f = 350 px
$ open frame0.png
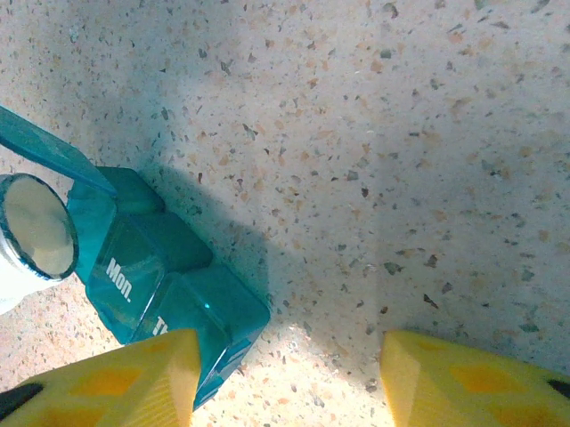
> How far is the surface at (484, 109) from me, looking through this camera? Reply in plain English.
Roughly 78 mm from the viewpoint.
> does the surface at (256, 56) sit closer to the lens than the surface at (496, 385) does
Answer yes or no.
no
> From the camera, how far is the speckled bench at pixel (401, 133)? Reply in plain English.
Around 88 mm.
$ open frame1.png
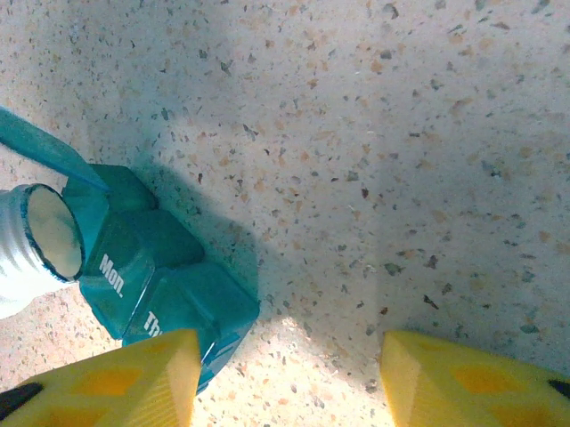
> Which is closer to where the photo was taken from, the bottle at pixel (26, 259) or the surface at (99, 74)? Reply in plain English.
The nearer one is the bottle at pixel (26, 259).
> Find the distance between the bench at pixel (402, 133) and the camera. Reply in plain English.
87 mm from the camera.
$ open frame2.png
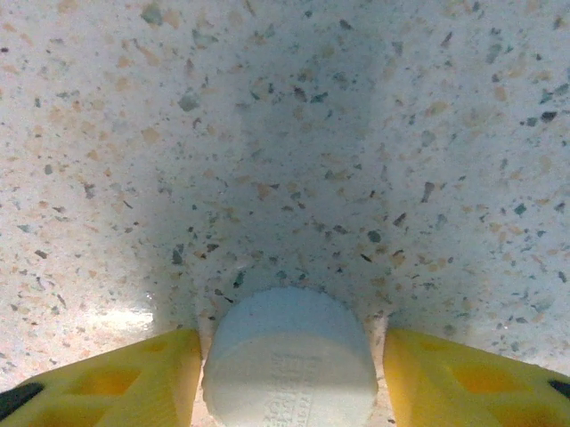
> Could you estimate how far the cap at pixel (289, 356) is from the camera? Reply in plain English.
The cap at pixel (289, 356) sits about 76 mm away.
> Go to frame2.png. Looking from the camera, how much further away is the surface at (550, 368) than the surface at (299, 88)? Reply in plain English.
Roughly 22 mm farther from the camera.
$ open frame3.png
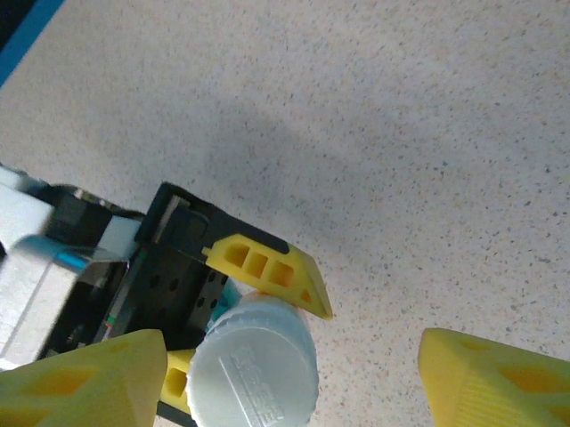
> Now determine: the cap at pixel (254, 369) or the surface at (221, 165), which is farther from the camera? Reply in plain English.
Farther: the surface at (221, 165)
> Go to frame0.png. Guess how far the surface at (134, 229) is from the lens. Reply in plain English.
Close to 111 mm.
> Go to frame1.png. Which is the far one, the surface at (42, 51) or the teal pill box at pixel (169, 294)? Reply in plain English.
The more distant is the surface at (42, 51).
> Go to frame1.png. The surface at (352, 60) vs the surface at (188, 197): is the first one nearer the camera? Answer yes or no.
yes
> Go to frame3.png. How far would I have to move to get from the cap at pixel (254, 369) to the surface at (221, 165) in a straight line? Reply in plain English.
~299 mm
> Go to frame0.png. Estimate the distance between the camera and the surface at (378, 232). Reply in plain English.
It's 92 mm away.
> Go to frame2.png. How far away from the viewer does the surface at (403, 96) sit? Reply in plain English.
That's 71 mm.
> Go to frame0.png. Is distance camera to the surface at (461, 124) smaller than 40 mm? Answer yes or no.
no
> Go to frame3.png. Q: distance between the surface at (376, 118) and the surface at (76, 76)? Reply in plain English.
I get 424 mm.
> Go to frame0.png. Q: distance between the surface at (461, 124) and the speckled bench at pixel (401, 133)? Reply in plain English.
~14 mm
